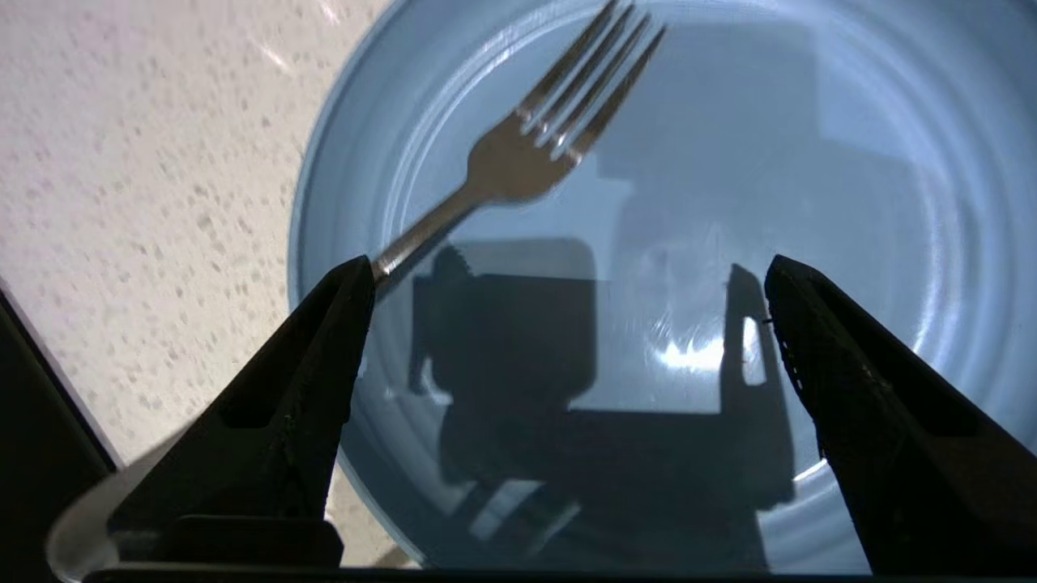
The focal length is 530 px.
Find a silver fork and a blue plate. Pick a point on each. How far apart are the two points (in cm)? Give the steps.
Silver fork: at (516, 171), depth ~ 15.4 cm
Blue plate: at (578, 436), depth ~ 14.7 cm
Offset across the image ~ 7.7 cm
Depth offset = 15.4 - 14.7 = 0.7 cm
Total distance = sqrt(offset across the image**2 + depth offset**2) = sqrt(7.7**2 + 0.7**2) = 7.7 cm
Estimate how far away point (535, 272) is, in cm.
15.2
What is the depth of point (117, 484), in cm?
17.3
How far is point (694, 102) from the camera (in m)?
0.143
